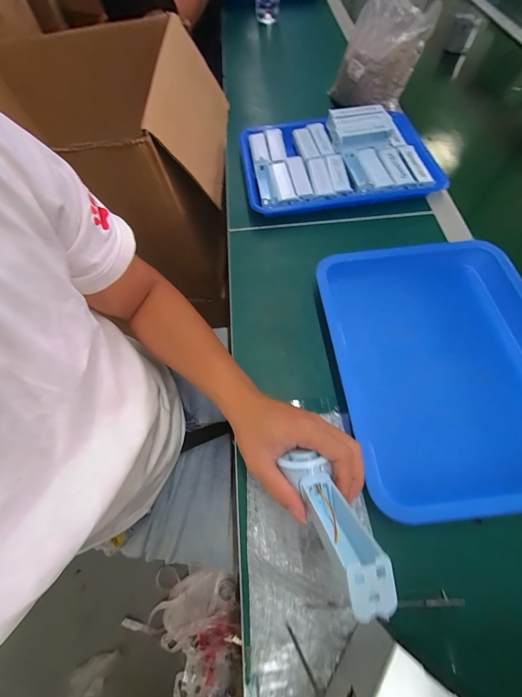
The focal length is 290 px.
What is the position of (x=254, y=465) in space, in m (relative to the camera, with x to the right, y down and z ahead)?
(-0.006, 0.108, 0.263)

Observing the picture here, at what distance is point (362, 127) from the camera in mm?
520

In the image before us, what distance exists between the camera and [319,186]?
482 mm

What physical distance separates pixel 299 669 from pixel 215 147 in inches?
29.94

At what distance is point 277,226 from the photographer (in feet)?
1.609

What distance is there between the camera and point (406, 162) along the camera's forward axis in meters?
0.509

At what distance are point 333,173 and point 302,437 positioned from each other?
18.32 inches

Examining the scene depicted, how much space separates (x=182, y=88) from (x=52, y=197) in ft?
1.622

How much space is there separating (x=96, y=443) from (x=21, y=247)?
18.9 cm

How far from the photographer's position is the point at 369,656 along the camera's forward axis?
24.3 cm

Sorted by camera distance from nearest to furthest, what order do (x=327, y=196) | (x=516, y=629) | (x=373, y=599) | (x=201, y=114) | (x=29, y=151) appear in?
(x=373, y=599) < (x=29, y=151) < (x=516, y=629) < (x=327, y=196) < (x=201, y=114)

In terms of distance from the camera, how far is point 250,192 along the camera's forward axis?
497mm

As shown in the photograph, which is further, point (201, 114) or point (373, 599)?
point (201, 114)

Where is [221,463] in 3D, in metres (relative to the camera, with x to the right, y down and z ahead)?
(-0.066, 0.192, 0.480)

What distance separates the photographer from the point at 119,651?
0.759 meters

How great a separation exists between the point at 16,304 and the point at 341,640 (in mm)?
382

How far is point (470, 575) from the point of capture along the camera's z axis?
26.7cm

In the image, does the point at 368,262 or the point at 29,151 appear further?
the point at 368,262

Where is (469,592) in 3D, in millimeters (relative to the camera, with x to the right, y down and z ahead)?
(191, 224, 262)

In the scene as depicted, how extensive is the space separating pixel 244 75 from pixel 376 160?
724 millimetres

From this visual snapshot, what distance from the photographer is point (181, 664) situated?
0.748 metres

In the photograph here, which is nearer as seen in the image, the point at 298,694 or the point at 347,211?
the point at 298,694

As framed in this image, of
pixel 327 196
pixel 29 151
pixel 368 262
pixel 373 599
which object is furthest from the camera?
pixel 327 196
